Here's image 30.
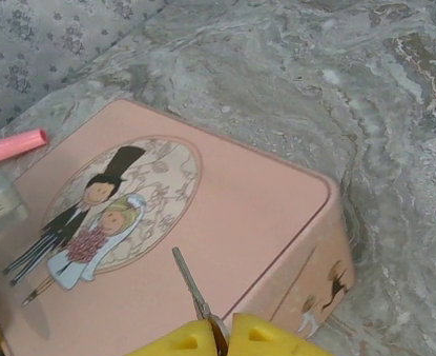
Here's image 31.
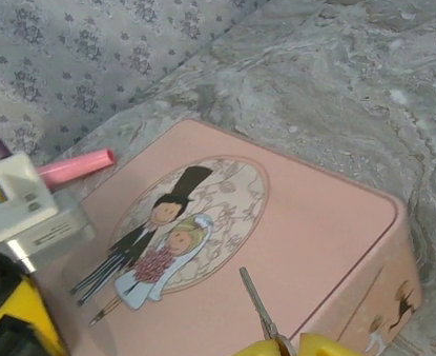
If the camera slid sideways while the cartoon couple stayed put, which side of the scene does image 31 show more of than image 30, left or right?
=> left
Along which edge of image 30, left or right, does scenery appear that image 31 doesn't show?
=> right
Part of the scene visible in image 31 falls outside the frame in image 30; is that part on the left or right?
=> left
